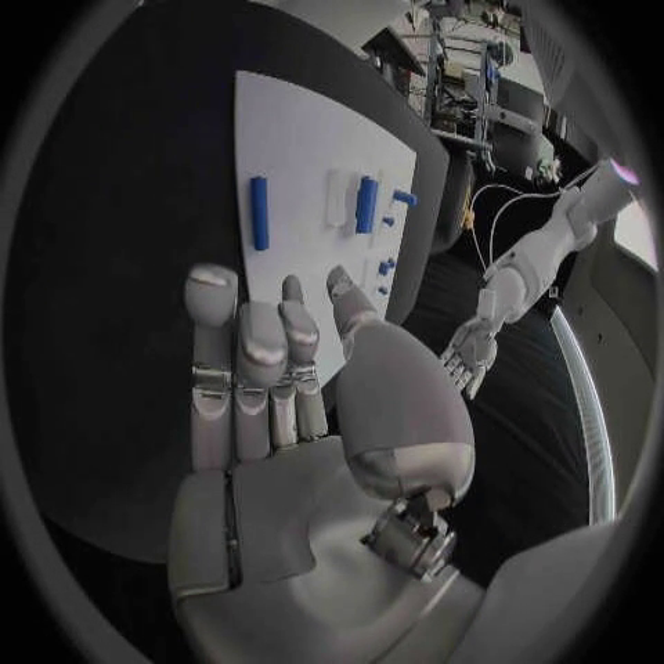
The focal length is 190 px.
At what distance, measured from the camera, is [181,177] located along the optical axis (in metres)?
0.093

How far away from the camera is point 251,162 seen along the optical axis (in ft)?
0.402

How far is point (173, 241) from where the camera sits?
108mm

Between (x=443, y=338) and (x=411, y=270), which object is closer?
(x=411, y=270)

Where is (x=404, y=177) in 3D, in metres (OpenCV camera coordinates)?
(0.157, -0.249, 0.308)

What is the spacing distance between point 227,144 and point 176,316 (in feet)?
0.406

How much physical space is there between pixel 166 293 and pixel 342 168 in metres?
0.216

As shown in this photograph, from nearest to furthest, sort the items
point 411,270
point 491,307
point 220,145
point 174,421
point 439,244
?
point 220,145 < point 174,421 < point 491,307 < point 411,270 < point 439,244

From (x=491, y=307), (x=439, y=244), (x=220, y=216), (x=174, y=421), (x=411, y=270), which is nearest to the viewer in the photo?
(x=220, y=216)

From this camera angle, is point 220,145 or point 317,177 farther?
point 317,177

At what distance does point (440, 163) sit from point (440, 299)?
1543 millimetres

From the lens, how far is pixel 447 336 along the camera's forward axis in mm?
1345

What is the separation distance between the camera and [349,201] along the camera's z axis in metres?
0.224

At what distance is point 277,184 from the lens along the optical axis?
149mm

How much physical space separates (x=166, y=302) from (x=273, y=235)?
0.111 metres

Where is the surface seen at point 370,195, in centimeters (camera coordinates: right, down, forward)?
(5.5, -13.7, 20.7)

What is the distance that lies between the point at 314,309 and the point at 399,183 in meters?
0.260

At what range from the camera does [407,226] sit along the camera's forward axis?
1.363ft

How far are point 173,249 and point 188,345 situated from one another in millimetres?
76

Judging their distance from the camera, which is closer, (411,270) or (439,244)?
(411,270)

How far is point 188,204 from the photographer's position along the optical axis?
0.106 metres

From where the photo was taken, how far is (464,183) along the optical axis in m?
1.008

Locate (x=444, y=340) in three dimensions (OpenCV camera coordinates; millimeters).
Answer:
(941, 63, 1307)
